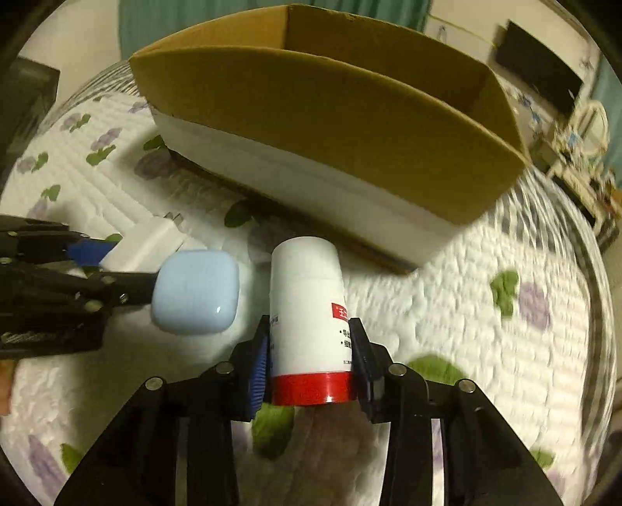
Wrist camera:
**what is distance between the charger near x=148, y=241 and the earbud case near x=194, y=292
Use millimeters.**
53 millimeters

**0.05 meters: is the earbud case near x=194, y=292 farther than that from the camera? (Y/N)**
Y

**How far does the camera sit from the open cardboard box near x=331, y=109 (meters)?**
0.073 meters

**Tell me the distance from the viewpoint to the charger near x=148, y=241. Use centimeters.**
12.2 centimeters

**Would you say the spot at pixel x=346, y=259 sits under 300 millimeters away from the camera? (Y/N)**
Y

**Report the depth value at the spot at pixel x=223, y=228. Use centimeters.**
14.6 centimeters

